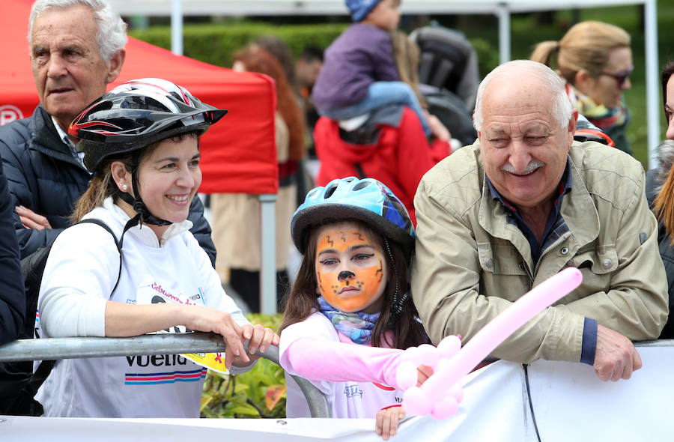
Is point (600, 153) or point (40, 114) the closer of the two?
point (600, 153)

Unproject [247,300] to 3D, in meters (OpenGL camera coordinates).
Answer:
(-0.83, -0.74, -17.03)

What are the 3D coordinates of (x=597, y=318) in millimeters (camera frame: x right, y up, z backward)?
(763, -286, -5395)

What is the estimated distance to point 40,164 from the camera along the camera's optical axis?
23.5 ft

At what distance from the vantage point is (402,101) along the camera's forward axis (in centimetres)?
1340

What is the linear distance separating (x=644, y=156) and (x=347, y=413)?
25.1m

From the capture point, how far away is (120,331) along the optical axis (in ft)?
17.1

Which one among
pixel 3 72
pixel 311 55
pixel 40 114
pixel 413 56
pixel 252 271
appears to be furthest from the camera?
pixel 311 55

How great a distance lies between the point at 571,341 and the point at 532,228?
2.54ft

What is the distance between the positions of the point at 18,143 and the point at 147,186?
1396mm

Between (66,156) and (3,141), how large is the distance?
0.25m

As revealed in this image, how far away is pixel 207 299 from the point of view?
640 cm

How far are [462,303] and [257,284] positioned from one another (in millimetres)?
11757

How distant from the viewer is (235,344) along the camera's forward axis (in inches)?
205

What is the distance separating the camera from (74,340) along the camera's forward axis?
16.5ft

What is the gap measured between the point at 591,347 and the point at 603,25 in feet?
26.6

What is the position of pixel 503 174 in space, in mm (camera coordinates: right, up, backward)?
(507, 140, -5602)

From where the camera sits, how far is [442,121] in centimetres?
1648

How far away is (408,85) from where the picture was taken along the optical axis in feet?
45.5

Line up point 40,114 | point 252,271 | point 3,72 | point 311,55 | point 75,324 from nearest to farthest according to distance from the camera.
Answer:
point 75,324, point 40,114, point 3,72, point 252,271, point 311,55

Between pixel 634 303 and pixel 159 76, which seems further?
pixel 159 76

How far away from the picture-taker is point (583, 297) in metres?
5.61
